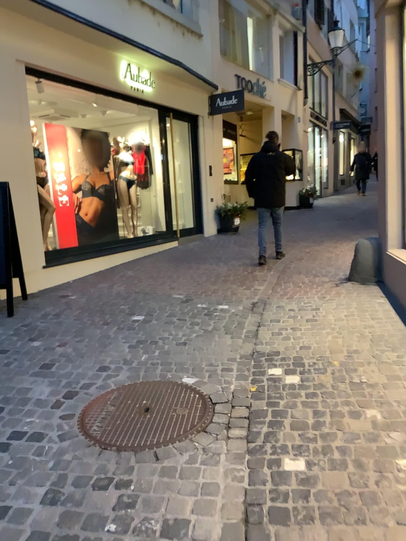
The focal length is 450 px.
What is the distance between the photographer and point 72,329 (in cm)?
379

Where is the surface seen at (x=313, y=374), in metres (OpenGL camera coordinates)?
(0.69, -0.68, -2.80)

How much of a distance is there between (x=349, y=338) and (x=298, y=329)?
42cm

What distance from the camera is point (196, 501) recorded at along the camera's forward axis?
1776mm

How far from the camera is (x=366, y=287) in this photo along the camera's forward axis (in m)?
4.65

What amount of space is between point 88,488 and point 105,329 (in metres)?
1.97

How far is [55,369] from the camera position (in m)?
3.03

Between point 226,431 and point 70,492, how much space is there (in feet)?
2.59

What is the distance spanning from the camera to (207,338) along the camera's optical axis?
11.6ft

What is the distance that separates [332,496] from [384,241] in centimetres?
335

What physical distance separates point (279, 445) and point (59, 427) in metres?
1.13

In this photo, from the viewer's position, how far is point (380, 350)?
3033mm

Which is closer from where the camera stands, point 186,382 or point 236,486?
point 236,486

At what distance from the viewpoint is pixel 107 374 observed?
2.95m

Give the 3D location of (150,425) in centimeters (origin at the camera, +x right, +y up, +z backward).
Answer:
(-27, -83, -235)

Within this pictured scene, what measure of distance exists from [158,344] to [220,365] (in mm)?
607

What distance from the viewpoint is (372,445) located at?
2.04 m

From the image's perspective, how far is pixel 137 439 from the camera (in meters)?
2.22

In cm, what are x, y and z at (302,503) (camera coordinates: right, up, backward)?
(38, -91, -173)
